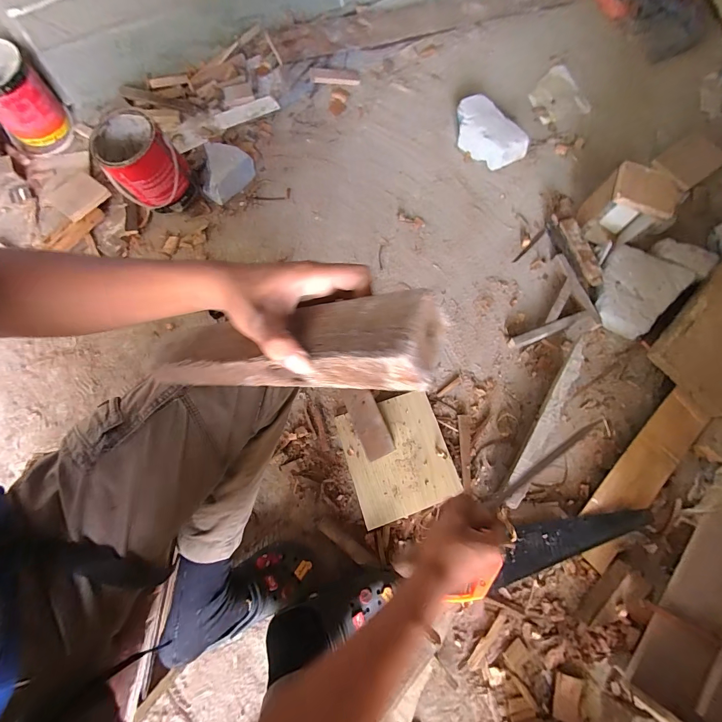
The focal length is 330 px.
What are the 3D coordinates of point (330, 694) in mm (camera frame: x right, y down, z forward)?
(-24, 268, 269)

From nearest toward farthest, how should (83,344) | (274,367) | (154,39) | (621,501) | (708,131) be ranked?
1. (274,367)
2. (621,501)
3. (83,344)
4. (154,39)
5. (708,131)

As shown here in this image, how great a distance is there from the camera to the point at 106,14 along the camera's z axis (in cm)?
86.2

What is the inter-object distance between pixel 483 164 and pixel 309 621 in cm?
114.9

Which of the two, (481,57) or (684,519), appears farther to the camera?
(481,57)

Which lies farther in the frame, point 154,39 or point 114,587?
point 154,39

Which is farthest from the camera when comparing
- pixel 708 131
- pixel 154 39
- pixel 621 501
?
pixel 708 131

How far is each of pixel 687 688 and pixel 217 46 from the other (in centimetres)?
181.5

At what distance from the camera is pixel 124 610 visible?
38.5 centimetres

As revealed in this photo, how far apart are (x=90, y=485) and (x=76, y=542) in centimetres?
5.7

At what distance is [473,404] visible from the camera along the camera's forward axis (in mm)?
744

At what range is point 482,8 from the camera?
44.07 inches

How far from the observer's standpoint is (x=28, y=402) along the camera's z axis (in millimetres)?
712

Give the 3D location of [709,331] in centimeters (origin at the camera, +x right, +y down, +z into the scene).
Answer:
(77.0, -6.4, 73.9)

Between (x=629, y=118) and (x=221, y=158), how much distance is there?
3.883 feet

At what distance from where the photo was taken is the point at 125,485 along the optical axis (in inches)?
15.37

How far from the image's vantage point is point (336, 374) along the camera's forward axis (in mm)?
244

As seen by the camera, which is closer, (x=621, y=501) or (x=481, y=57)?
(x=621, y=501)

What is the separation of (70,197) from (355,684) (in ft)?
3.767

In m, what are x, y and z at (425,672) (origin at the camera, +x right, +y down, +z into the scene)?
(0.112, 0.546, 0.586)

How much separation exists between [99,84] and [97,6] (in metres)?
0.164

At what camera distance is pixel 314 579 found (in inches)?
23.80

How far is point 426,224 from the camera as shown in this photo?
2.889 feet
